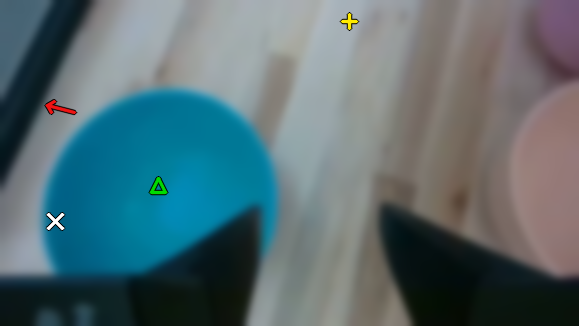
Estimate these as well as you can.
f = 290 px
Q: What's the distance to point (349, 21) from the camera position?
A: approximately 28.2 cm
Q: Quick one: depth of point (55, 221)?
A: approximately 18.8 cm
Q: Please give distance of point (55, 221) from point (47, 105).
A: approximately 15.4 cm
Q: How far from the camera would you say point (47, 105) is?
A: approximately 27.9 cm
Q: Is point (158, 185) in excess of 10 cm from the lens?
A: yes
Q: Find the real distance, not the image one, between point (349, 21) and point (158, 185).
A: approximately 23.2 cm
